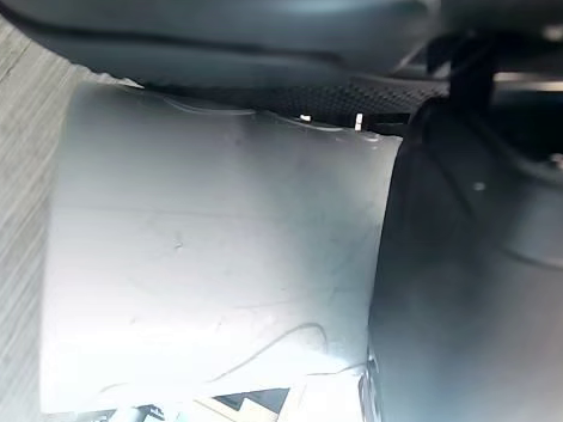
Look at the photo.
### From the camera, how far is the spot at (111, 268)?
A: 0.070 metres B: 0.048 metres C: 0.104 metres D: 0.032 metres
A

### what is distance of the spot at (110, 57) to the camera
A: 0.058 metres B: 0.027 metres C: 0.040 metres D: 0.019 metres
A

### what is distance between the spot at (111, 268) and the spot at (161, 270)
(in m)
0.009 metres

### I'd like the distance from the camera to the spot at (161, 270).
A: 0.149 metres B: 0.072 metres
B

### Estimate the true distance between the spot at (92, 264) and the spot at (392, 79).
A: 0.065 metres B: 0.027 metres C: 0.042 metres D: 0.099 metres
A

